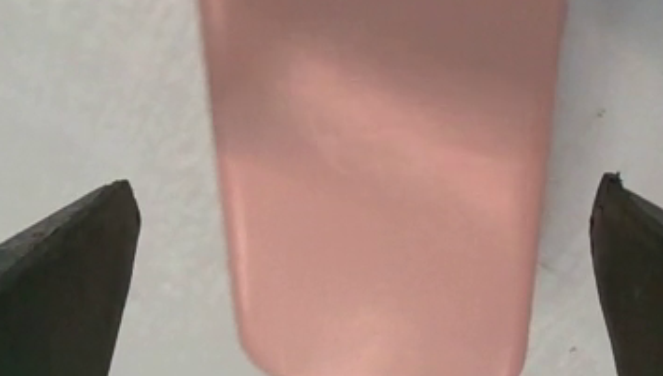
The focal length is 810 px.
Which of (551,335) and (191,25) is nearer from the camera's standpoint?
(191,25)

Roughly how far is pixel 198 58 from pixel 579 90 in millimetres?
90

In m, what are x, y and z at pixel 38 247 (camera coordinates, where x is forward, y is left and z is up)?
(0.112, 0.040, -0.008)

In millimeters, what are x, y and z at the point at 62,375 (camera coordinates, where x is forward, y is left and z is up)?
(118, 38, -26)

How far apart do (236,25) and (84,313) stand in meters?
0.06

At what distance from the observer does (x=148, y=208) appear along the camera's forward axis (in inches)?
8.64

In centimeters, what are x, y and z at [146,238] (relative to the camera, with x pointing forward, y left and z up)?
(22.5, 5.0, -1.3)

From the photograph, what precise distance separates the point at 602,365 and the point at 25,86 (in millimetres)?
170

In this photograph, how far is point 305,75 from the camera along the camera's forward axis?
160 mm

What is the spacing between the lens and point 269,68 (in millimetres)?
160

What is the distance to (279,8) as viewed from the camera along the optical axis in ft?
0.50

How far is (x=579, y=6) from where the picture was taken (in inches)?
6.67

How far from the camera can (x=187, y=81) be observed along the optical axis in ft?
0.64

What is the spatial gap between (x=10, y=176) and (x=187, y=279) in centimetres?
5.5

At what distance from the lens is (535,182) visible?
0.17m

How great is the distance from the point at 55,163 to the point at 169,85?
0.140ft

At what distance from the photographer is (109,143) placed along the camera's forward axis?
0.690ft

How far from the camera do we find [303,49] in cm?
15.6
